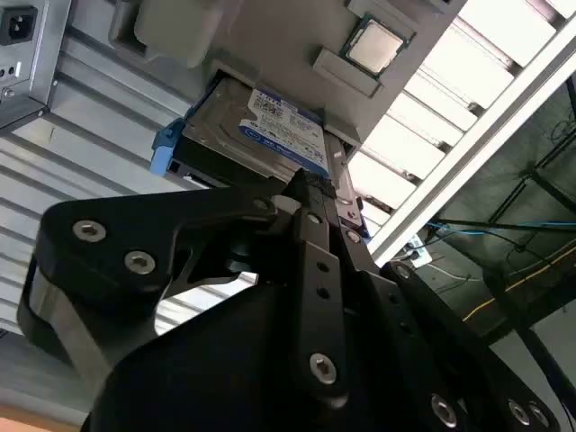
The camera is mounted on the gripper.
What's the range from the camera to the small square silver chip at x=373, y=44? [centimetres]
approx. 26.5 cm
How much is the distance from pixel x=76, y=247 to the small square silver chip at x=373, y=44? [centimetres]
approx. 25.9 cm
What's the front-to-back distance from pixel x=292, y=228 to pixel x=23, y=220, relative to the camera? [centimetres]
approx. 27.2 cm
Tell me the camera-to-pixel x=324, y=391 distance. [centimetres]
approx. 6.1 cm
